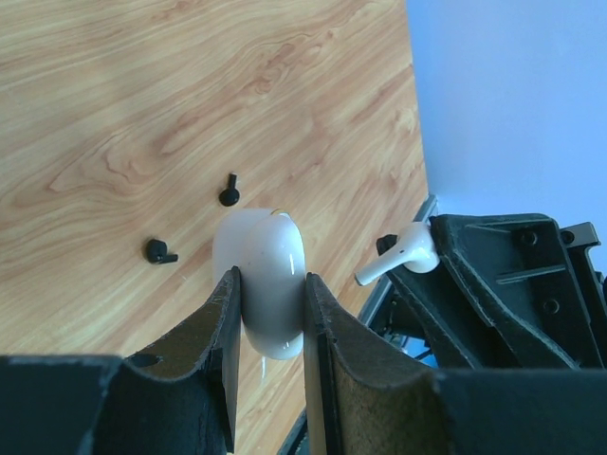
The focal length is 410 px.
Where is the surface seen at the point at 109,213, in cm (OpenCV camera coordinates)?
(-12.9, -0.9, 26.4)

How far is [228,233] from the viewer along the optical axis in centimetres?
16.2

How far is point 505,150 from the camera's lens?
0.77 m

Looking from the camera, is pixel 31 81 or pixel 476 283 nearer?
pixel 476 283

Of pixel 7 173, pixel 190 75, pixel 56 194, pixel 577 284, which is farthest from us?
pixel 190 75

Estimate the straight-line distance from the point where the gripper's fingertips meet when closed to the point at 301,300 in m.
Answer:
0.02

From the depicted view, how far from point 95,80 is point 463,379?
27.8cm

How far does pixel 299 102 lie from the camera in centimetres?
43.8

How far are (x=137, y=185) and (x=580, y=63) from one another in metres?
0.68

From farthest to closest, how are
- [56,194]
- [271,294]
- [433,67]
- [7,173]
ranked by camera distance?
[433,67], [56,194], [7,173], [271,294]

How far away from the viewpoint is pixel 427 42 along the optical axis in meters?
0.72

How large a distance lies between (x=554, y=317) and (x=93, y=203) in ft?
0.85

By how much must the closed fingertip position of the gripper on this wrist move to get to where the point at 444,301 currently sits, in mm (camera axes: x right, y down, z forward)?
(66, 11, 17)

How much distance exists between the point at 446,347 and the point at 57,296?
0.22 metres

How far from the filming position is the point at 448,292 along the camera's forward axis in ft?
0.54

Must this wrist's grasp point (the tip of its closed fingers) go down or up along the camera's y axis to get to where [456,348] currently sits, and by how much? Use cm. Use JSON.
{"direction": "down", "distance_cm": 3.0}

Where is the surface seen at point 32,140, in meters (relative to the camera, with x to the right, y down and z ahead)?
(-0.153, -0.049, 0.221)

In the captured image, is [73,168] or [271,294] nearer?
[271,294]

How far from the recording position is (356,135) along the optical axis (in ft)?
1.83

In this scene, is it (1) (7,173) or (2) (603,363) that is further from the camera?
(1) (7,173)

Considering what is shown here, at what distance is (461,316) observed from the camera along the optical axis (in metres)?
0.17

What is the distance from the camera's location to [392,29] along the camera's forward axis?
0.63 meters

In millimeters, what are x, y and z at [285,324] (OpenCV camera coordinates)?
(-6, 32, 135)

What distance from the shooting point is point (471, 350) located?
172 mm

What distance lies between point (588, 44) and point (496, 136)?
186 millimetres

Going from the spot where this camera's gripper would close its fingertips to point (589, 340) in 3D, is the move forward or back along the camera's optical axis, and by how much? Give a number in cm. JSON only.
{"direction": "forward", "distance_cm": 2.5}

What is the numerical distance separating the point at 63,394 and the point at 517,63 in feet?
2.60
